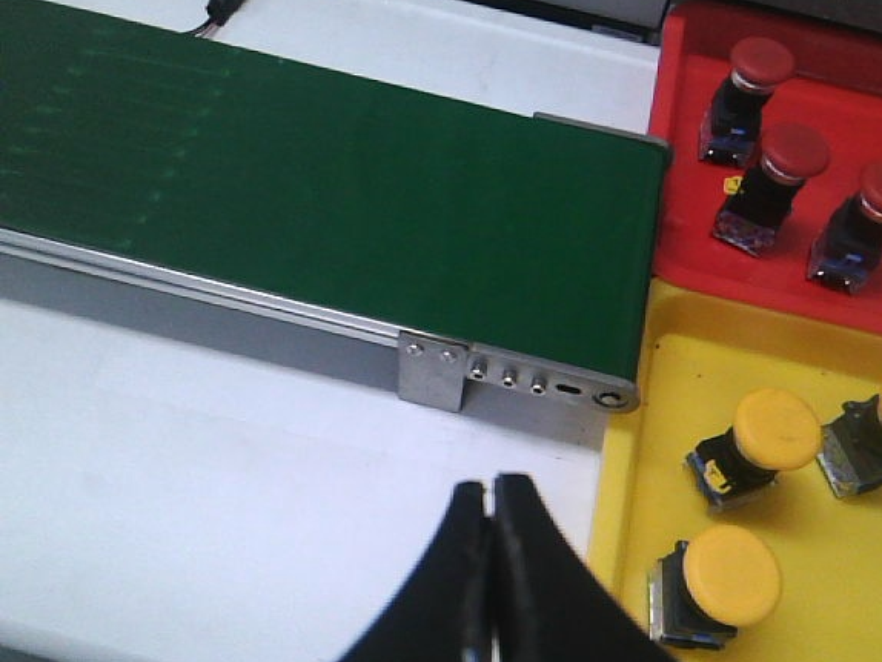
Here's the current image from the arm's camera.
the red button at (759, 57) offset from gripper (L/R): 155 mm to the right
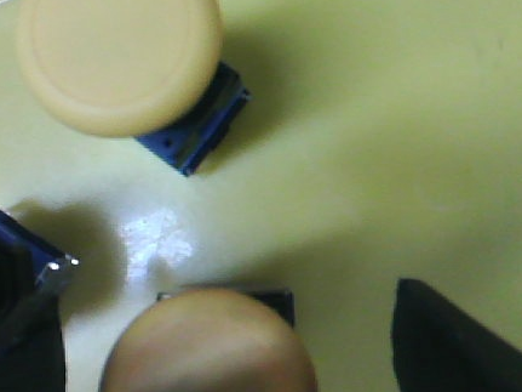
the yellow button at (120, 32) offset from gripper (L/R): 22 mm to the left
